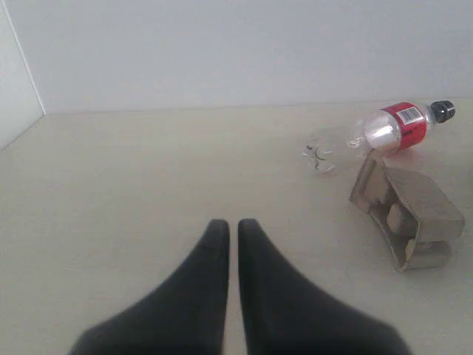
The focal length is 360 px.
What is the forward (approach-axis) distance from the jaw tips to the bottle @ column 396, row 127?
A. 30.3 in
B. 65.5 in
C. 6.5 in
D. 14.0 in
D
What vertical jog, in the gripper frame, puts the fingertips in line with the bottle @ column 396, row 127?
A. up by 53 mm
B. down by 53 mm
B
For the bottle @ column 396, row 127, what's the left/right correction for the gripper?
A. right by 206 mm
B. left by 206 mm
A
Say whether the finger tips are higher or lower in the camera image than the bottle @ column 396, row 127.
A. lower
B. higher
A
